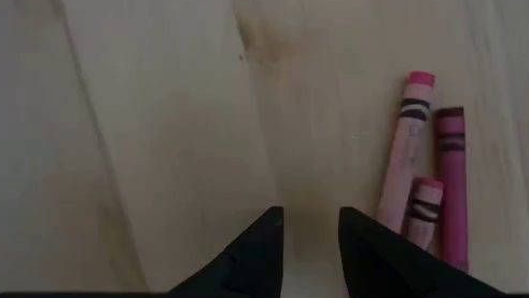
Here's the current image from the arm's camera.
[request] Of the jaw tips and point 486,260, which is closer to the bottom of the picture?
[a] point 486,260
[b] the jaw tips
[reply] [a] point 486,260
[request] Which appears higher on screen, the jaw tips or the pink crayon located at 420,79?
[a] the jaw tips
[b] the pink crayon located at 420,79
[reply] [b] the pink crayon located at 420,79
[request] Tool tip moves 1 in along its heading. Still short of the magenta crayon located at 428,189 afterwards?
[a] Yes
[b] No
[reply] [b] No
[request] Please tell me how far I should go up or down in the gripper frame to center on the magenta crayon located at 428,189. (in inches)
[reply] Up: 0.3 in.
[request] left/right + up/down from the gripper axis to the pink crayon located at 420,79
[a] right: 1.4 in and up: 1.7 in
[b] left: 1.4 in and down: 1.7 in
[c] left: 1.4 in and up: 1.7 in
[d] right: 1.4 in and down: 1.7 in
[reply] [a] right: 1.4 in and up: 1.7 in
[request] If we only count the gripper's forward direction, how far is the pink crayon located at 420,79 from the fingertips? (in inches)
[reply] 0.9 in.
